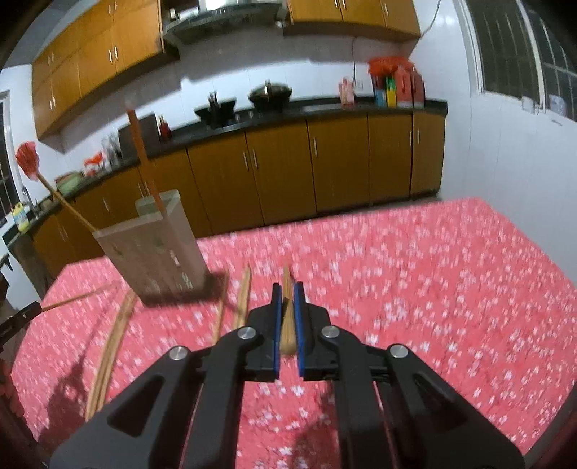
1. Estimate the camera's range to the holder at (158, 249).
approximately 9.4 inches
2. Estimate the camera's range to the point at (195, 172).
approximately 50.5 inches
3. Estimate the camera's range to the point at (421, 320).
approximately 8.4 inches
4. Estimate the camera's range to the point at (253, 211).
approximately 59.0 inches
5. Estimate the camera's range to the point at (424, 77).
approximately 49.9 inches
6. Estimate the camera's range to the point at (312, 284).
approximately 11.7 inches
